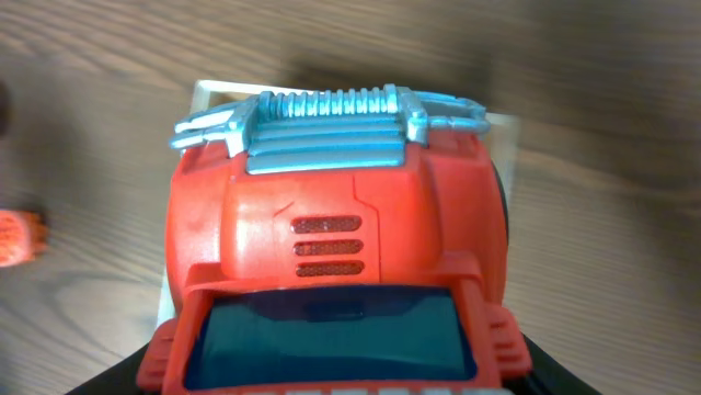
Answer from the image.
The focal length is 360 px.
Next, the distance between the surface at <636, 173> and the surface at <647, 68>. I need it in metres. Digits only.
0.085
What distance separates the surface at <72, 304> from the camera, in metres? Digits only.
0.334
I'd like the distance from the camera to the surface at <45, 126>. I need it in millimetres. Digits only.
341
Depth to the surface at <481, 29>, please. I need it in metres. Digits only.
0.298
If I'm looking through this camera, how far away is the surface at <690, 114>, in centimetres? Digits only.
28.0
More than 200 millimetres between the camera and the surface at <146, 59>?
yes
